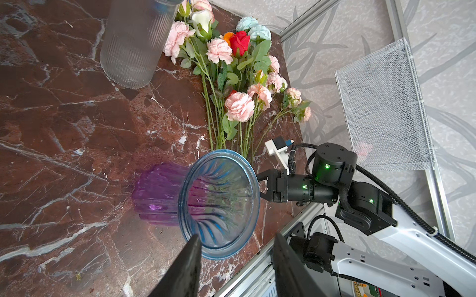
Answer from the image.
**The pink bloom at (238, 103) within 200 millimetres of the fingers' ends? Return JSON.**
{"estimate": false}

